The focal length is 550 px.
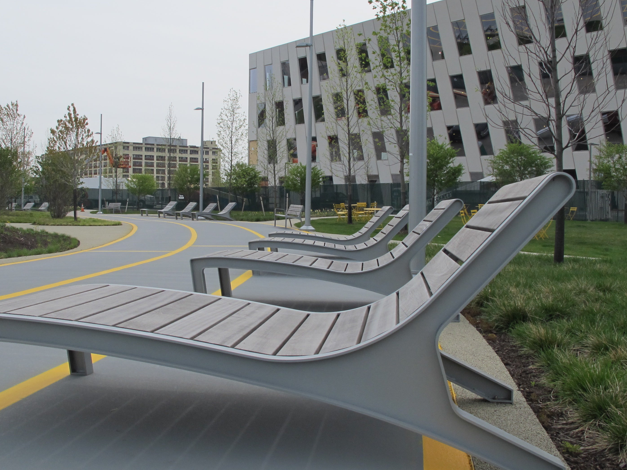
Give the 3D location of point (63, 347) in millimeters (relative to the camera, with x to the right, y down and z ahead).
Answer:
(-957, 431, 2047)

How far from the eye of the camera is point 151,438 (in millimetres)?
2321

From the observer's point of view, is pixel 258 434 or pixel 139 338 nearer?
pixel 139 338

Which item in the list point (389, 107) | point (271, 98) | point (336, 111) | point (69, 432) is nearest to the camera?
point (69, 432)

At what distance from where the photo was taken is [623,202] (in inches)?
1219

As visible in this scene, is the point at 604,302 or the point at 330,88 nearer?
the point at 604,302

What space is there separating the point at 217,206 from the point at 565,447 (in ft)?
119

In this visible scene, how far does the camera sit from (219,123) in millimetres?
38193

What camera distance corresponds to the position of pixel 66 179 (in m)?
26.8

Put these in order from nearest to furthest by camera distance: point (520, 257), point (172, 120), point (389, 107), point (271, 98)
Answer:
point (520, 257) → point (389, 107) → point (271, 98) → point (172, 120)

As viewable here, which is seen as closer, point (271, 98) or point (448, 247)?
point (448, 247)

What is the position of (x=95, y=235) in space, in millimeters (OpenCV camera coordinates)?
(-6135, 8, 15045)

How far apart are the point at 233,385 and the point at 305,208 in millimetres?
17638

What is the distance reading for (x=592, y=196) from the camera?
31.3 meters

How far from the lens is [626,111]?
3032 cm

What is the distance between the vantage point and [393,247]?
398 inches

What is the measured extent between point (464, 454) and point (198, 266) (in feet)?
9.55

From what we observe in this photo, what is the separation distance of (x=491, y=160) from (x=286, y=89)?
21401mm

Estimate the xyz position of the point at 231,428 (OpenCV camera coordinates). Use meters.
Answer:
(-0.37, 0.87, 2.46)

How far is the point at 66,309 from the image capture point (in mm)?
2305

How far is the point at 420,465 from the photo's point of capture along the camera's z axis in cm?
220

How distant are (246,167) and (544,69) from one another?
27.2 meters

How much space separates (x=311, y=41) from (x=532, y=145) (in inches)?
521
